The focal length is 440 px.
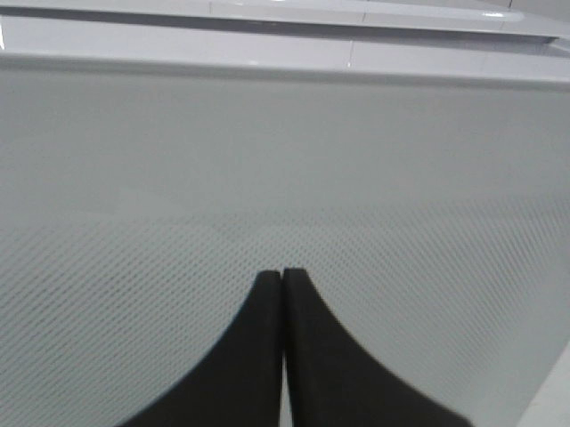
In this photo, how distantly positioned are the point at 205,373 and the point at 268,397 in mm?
13

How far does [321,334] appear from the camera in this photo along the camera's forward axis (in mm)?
84

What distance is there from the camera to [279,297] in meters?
0.100

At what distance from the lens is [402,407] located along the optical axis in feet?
0.198

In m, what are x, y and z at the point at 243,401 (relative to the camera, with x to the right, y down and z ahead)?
(-0.006, 0.030, 0.064)

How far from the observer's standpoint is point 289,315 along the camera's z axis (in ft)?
0.307

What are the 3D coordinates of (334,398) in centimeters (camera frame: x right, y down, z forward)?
(0.7, 2.9, 6.4)

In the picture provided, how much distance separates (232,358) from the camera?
0.077 m

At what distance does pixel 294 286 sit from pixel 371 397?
1.70 inches

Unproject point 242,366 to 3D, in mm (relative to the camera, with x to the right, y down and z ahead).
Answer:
(-7, 29, 75)

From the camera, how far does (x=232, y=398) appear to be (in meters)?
0.065

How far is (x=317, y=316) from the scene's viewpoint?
0.300 ft

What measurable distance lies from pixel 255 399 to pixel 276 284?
0.044 metres

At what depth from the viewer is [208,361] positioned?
0.253 feet

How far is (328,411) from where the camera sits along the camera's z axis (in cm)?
6.0
